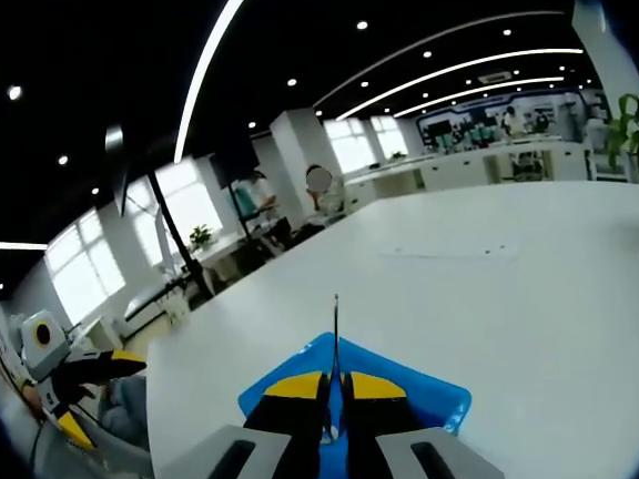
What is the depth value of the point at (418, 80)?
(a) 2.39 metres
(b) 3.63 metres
(b)

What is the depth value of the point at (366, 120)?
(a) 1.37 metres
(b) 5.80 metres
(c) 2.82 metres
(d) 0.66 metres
(b)

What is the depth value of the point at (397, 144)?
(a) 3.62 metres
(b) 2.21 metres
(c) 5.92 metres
(c)

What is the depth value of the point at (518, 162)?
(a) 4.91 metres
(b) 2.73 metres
(b)

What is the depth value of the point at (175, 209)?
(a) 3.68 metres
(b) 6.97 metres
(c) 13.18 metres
(a)

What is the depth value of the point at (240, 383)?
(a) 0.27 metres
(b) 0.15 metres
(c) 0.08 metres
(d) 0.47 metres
(a)

